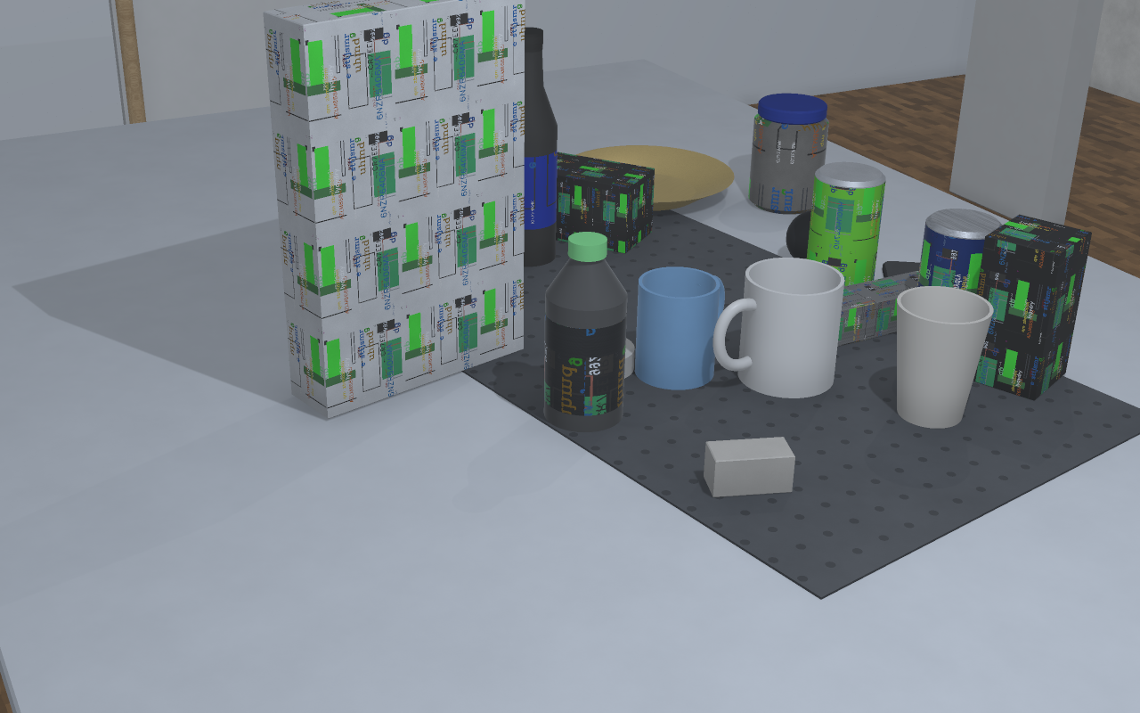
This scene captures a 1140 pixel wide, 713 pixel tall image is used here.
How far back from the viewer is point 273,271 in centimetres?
143.8

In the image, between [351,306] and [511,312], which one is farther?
[511,312]

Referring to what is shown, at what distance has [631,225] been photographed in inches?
58.58

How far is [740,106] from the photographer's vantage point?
1.989 metres

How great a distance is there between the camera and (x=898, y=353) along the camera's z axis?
3.820ft

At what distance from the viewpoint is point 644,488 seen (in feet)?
3.536

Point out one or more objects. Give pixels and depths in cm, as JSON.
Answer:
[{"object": "cup", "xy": [938, 352], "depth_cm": 112.9}]

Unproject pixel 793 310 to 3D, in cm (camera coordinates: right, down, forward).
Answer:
(18.2, -3.7, 117.4)

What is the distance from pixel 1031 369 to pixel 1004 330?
3.9 cm

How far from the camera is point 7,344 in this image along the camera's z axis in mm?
1279

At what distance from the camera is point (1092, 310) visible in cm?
138.7

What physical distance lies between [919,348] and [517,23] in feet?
1.342

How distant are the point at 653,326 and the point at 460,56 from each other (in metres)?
0.271

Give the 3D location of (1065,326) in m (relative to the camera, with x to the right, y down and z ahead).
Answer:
(0.418, -0.025, 1.219)

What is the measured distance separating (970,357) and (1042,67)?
8.545 feet

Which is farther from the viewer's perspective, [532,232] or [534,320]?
[532,232]

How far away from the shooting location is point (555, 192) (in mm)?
1442

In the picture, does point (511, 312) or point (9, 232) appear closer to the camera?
point (511, 312)
